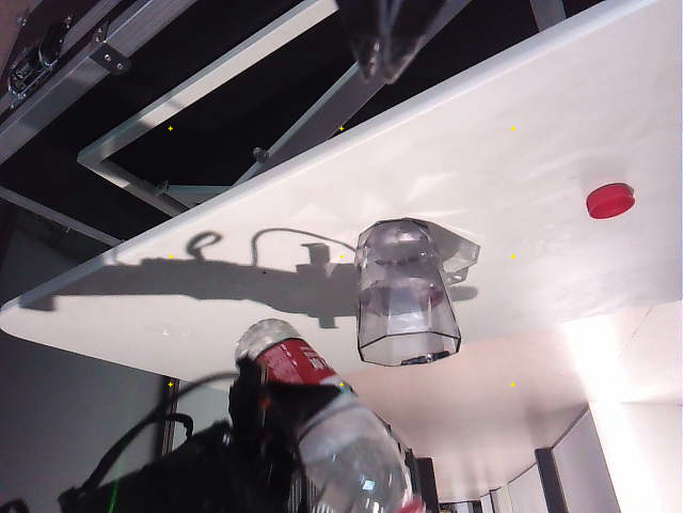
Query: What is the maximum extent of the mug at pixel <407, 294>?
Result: 12.4 cm
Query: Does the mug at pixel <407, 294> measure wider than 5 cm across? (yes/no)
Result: yes
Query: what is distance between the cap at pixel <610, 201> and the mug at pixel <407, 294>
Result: 17.4 cm
